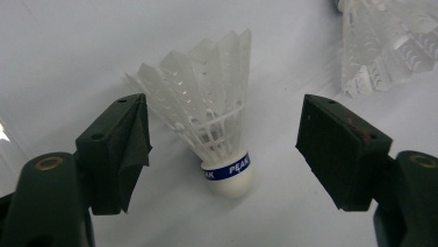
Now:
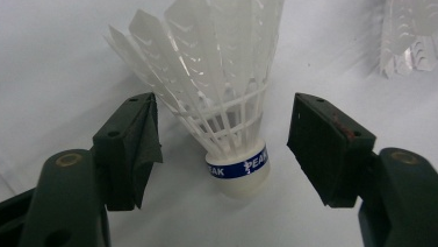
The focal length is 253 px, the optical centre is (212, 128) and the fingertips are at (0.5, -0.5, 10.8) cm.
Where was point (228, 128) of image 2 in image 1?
[213, 141]
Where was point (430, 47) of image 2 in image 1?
[384, 71]
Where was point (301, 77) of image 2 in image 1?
[279, 99]
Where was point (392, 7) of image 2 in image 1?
[346, 42]
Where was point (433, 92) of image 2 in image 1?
[392, 108]
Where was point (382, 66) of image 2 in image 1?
[344, 88]
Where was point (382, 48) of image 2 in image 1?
[342, 74]
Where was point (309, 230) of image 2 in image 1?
[294, 225]
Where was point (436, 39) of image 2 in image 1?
[387, 65]
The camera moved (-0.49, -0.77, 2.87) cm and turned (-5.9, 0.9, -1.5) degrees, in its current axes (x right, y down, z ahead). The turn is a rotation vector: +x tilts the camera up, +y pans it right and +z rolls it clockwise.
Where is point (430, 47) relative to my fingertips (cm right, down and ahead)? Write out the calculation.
In image 1: (384, 71)
Lens distortion: small
Without the rotation = (384, 71) rotated by (5.9, -0.9, 1.5) degrees = (385, 48)
Parallax in x = 385 - 430 = -45 px
Pixels from centre = 385 - 212 = 173 px
Depth = (focal length * move right - pixels from centre * move ahead) / parallax = (253 * (-0.49) - 173 * 2.87) / (-45) = (-123.97 - 496.51) / (-45) = -620.48 / (-45) = 13.8 cm
Right of the camera = (x - centre x) * depth / focal length = (430 - 212) * 13.8 / 253 = 11.9 cm
Down from the camera = (y - centre y) * depth / focal length = (47 - 128) * 13.8 / 253 = -4.4 cm
From the fingertips = (right, down, depth) - fingertips = (11.9, -4.4, 13.8) - (0.5, -0.5, 10.8) = (11.4, -3.9, 3.0) cm
Between the fingers? no
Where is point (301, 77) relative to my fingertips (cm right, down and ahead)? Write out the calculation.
In image 1: (279, 99)
Lens distortion: small
Without the rotation = (279, 99) rotated by (5.9, -0.9, 1.5) degrees = (277, 74)
Parallax in x = 277 - 301 = -24 px
Pixels from centre = 277 - 212 = 65 px
Depth = (focal length * move right - pixels from centre * move ahead) / parallax = (253 * (-0.49) - 65 * 2.87) / (-24) = (-123.97 - 186.55) / (-24) = -310.52 / (-24) = 12.9 cm
Right of the camera = (x - centre x) * depth / focal length = (301 - 212) * 12.9 / 253 = 4.5 cm
Down from the camera = (y - centre y) * depth / focal length = (77 - 128) * 12.9 / 253 = -2.6 cm
From the fingertips = (right, down, depth) - fingertips = (4.5, -2.6, 12.9) - (0.5, -0.5, 10.8) = (4.0, -2.1, 2.1) cm
Between the fingers? no
